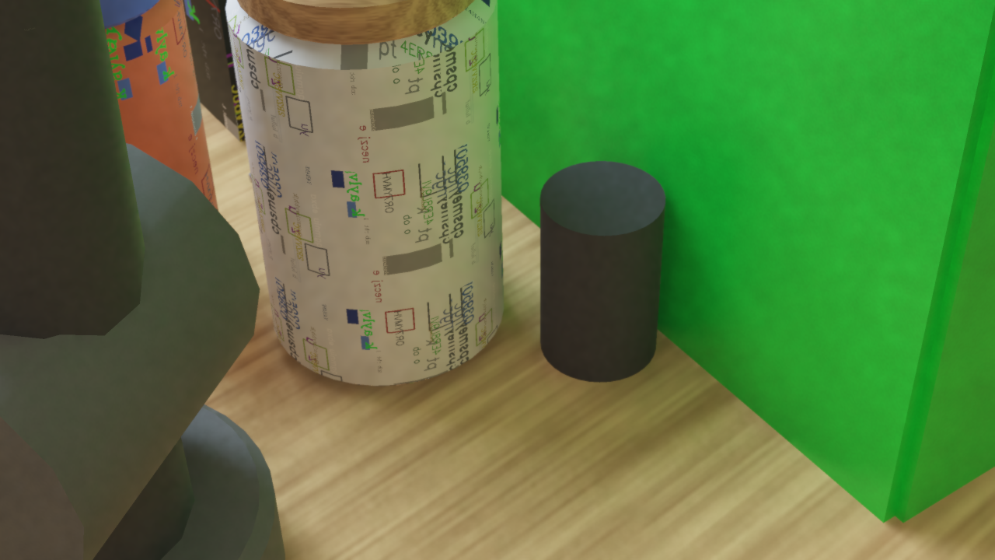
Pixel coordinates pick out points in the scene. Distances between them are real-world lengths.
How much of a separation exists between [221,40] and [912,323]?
1.012ft

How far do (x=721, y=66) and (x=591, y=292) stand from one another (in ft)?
0.287

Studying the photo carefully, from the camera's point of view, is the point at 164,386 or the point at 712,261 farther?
the point at 712,261

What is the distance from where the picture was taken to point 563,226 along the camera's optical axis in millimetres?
479

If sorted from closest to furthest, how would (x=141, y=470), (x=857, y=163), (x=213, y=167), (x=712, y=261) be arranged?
1. (x=141, y=470)
2. (x=857, y=163)
3. (x=712, y=261)
4. (x=213, y=167)

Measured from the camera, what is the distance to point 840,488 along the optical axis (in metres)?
0.476

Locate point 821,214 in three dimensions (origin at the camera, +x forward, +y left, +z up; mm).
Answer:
(433, -93, 19)

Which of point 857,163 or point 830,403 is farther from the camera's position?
point 830,403

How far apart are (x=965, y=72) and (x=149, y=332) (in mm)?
208

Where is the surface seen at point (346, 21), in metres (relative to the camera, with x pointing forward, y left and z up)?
(0.423, 0.042, 0.072)

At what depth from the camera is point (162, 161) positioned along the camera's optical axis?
1.647 feet

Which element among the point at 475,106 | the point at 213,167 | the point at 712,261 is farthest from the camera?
the point at 213,167

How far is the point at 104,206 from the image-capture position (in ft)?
1.130

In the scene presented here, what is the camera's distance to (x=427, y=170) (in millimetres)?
457

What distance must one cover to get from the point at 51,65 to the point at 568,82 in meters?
0.242

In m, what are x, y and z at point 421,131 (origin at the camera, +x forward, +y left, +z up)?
(0.447, 0.022, 0.044)

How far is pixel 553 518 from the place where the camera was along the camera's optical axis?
1.539 feet

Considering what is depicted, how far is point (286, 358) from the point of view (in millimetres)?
528

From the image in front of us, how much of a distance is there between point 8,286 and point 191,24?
30.8cm

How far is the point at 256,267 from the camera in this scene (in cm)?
56.7

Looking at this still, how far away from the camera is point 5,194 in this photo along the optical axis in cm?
32.1

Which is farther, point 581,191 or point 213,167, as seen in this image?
point 213,167

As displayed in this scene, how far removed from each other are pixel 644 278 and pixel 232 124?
21.8 centimetres
